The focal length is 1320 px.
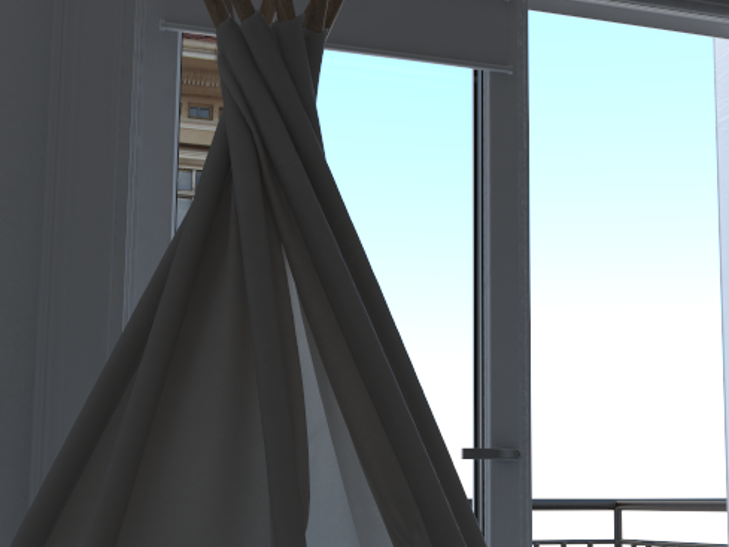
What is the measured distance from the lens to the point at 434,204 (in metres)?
2.10

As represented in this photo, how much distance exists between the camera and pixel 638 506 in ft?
13.8

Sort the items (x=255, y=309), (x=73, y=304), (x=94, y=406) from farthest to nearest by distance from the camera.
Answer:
(x=73, y=304)
(x=94, y=406)
(x=255, y=309)

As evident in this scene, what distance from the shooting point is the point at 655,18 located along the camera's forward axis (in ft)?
7.61

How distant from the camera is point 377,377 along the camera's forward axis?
108 centimetres

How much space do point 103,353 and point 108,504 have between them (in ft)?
2.49

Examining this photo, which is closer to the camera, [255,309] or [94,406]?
[255,309]

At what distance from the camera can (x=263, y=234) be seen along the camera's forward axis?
1.11 m

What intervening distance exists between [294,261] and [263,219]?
1.7 inches

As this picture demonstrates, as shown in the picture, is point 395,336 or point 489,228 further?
point 489,228

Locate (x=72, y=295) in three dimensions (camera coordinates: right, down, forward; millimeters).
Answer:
(-377, 29, 1747)

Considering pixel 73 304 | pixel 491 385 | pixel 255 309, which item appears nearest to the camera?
pixel 255 309

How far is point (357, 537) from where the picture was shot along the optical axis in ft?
4.18

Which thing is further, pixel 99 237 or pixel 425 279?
pixel 425 279

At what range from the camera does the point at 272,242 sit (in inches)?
44.8

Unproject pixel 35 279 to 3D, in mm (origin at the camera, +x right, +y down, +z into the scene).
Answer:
(-430, 8, 1772)

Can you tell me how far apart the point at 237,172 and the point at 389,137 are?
0.97 m

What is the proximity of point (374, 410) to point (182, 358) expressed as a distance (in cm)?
17

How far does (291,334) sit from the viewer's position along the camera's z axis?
1.09 metres

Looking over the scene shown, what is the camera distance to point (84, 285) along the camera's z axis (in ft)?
5.75

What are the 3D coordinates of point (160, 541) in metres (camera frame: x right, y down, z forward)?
(-0.16, 0.21, 1.04)

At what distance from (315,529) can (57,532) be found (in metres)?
0.25

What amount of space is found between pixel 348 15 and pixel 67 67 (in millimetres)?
485
